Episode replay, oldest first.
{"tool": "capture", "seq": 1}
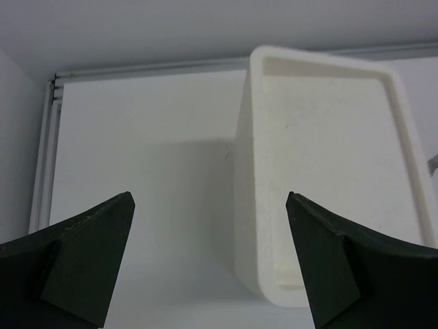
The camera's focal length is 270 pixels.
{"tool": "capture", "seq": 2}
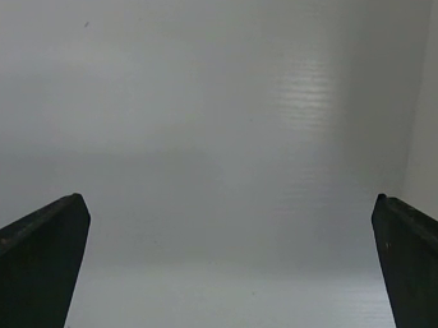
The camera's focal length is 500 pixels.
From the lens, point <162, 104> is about 13 in away.
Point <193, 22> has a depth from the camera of 13 in.
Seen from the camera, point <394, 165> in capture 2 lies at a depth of 13 in.
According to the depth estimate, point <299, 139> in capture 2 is 13 in from the camera.
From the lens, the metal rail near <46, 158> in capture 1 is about 22 in away.
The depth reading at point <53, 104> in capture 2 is 13 in.
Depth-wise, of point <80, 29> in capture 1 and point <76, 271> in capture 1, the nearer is point <76, 271> in capture 1.
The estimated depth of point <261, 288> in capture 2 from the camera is 14 in.
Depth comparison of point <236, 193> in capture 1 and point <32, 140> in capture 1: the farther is point <32, 140> in capture 1.
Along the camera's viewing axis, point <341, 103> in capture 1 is 13 in out.
